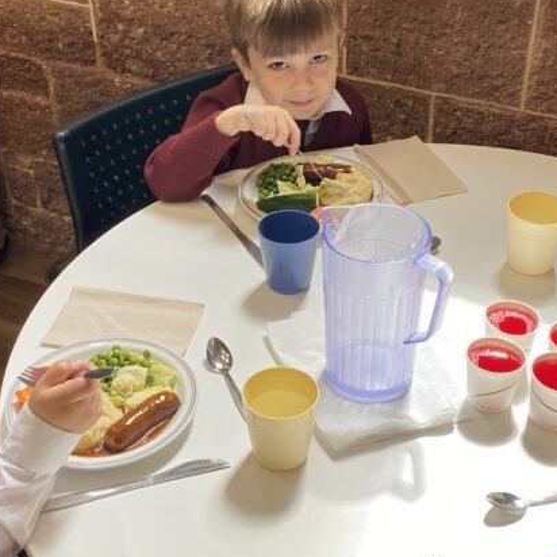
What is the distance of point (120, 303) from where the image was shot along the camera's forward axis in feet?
4.54

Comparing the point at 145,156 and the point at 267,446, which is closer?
the point at 267,446

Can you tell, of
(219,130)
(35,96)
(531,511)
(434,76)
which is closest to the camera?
(531,511)

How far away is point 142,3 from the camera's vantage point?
91.8 inches

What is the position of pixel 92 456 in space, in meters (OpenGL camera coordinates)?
(-0.22, -0.21, -1.13)

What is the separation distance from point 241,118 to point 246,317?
391mm

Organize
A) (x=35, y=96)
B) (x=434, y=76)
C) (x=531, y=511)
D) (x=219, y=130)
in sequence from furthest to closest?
(x=35, y=96), (x=434, y=76), (x=219, y=130), (x=531, y=511)

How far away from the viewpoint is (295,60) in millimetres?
1789

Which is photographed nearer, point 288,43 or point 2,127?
point 288,43

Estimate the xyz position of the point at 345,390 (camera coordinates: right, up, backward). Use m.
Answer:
(0.08, -0.14, -1.22)

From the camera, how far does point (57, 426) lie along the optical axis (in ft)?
3.49

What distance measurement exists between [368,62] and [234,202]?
685mm

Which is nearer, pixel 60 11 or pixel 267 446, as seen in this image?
pixel 267 446

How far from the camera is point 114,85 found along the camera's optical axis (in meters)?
2.50

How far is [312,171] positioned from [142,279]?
39 cm

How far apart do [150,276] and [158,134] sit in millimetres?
522

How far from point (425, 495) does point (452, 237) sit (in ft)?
1.81

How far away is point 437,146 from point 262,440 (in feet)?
2.82

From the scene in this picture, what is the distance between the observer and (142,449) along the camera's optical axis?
44.4 inches

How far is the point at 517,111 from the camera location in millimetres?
2080

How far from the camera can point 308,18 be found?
176cm

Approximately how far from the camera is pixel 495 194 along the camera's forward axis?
163 cm

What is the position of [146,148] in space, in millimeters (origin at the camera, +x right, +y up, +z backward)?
(-252, 249, -1877)
